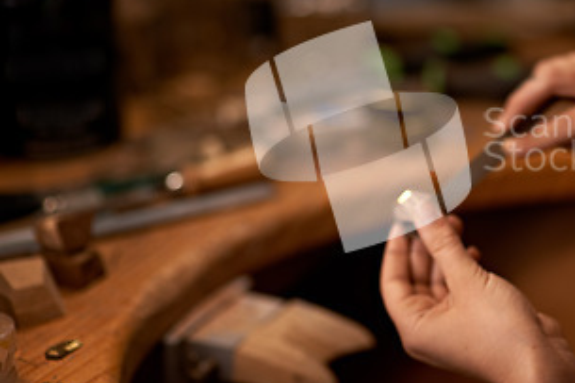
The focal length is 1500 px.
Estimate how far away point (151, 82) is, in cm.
128.2
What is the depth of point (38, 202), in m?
1.02
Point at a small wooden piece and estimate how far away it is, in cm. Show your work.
Location: (264, 342)
Edges: (168, 334), (370, 348)
Size in pixels = √((370 − 168)² + (348 − 334)²) = 202 px
Physical size ≈ 13.0 cm
Distance from the camera = focal length × physical size / size in pixels = 1500 × 13.0 / 202 = 96.5 cm
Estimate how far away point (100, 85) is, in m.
1.13
